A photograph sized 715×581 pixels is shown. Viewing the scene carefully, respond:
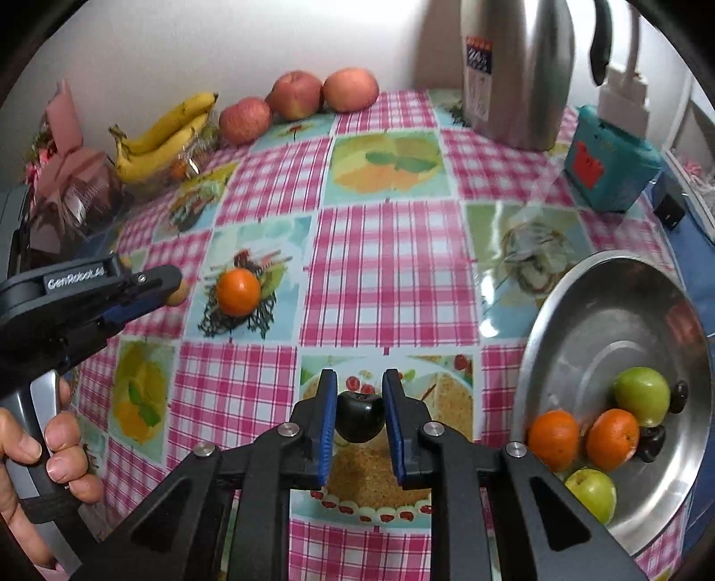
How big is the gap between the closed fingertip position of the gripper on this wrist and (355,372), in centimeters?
4.5

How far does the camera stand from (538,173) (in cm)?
20.5

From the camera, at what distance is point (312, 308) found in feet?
0.648

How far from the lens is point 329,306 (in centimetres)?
19.5

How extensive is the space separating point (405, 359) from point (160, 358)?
22.5 cm

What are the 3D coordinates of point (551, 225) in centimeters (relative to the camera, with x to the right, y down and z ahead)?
(16.5, -6.9, 18.2)

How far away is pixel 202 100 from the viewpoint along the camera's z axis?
265 mm

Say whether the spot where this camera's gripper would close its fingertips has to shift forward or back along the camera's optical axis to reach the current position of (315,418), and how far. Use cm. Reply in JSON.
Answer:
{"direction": "back", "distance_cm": 4.6}

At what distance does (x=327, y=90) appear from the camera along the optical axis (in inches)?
10.77

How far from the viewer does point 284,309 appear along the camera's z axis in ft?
0.661

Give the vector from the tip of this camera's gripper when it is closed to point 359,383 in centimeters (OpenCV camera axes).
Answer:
(0.1, 1.2, 4.1)

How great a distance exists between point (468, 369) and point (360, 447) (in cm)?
8.3

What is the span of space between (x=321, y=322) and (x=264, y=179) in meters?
0.187

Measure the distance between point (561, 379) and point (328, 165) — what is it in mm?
279

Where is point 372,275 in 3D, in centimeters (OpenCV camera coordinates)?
(1.1, -2.2, 19.7)

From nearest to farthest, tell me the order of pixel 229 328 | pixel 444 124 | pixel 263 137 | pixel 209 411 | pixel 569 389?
pixel 569 389
pixel 209 411
pixel 229 328
pixel 444 124
pixel 263 137

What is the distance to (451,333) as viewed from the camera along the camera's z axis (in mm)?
170

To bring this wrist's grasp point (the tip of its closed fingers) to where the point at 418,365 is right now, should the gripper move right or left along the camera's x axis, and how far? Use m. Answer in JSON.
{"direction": "right", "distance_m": 0.038}

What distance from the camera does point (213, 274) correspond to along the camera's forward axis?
23.4 centimetres

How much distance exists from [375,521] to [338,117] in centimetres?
42.3

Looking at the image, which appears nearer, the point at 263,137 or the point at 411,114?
the point at 411,114

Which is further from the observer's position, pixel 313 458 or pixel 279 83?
pixel 279 83

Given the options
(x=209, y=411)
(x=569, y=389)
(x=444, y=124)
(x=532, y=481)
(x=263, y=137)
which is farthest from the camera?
(x=263, y=137)

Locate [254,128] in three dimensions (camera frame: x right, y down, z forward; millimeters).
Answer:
(-140, -246, 301)

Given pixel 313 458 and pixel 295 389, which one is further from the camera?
pixel 295 389

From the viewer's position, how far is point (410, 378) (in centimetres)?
16.5

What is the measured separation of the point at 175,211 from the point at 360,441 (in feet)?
1.173
